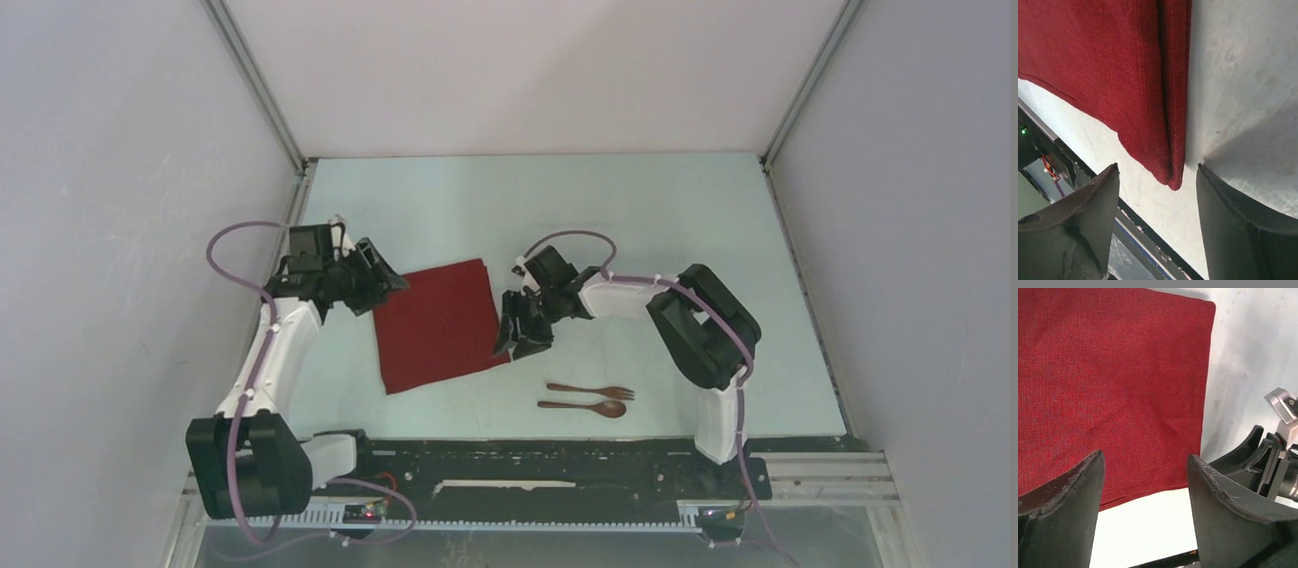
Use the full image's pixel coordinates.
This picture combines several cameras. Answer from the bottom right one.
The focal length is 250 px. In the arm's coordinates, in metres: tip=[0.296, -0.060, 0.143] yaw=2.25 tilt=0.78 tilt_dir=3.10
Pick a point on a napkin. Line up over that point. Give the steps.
Napkin: at (1091, 387)
Spot straight below the gripper: (1075, 412)
Offset right in the picture ~ 0.018 m
Offset up in the picture ~ 0.024 m
Picture right, in the arm's axes = (cos(yaw), sin(yaw)) = (cos(2.25), sin(2.25)) = (-0.628, 0.778)
Picture up, in the arm's axes = (-sin(yaw), cos(yaw)) = (-0.778, -0.628)
Move = offset right * picture right + offset up * picture up = 0.018 * (-0.628, 0.778) + 0.024 * (-0.778, -0.628) = (-0.030, -0.001) m
Target = tip + move = (0.296, -0.060) + (-0.030, -0.001) = (0.266, -0.061) m
Distance to move = sqrt((-0.030)**2 + (-0.001)**2) = 0.030 m
Lined up already (within 0.02 m)? 0.030 >= 0.02, so no
